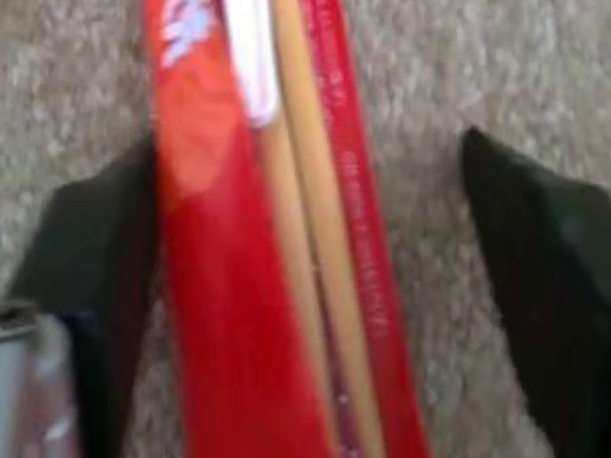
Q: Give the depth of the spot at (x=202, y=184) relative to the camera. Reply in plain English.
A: The z-distance from the camera to the spot at (x=202, y=184) is 11.3 cm.
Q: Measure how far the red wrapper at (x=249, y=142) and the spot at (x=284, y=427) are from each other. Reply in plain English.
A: The estimated distance from the spot at (x=284, y=427) to the red wrapper at (x=249, y=142) is 3.6 cm.
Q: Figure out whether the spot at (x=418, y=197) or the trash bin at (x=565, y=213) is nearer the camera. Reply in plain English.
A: I can't spot any trash bin.
